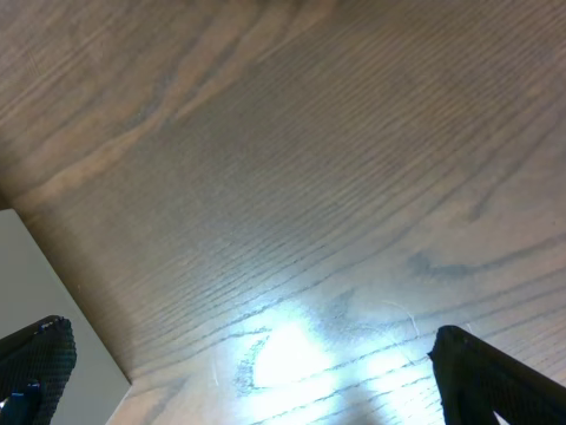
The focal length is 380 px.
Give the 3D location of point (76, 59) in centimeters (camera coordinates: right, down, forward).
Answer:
(-15.8, -11.7, 27.7)

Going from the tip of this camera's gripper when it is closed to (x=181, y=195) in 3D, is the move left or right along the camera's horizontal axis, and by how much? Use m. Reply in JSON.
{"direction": "left", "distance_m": 0.071}

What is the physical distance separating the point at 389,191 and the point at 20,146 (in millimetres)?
292

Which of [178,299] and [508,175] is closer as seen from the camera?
[508,175]

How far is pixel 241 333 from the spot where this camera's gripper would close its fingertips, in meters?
0.227

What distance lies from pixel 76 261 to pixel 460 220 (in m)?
0.304

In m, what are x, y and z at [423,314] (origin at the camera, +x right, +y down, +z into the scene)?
(0.106, 0.078, 0.302)

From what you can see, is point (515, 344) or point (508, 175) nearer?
point (508, 175)

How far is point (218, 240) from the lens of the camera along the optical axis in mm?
298

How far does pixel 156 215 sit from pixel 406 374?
9.23 inches

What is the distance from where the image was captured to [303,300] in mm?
304

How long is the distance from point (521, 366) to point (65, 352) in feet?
0.328

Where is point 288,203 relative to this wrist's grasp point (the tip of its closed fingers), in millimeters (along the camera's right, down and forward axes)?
(12, -41, 196)

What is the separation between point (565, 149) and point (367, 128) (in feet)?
0.438

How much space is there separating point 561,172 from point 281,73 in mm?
206

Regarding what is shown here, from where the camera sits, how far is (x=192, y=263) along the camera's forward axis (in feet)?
0.991

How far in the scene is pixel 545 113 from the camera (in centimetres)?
27.3

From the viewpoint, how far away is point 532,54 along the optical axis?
0.876 feet

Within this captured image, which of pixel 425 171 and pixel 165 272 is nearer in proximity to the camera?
pixel 425 171

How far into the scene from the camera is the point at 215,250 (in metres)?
0.300

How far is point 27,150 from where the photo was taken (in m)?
0.291

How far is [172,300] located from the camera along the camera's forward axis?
0.308 meters

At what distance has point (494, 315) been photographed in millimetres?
299

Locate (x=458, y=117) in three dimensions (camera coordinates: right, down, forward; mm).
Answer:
(121, -66, 276)

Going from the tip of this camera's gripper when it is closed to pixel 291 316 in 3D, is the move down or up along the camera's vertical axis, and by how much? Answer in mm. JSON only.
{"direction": "down", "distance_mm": 49}
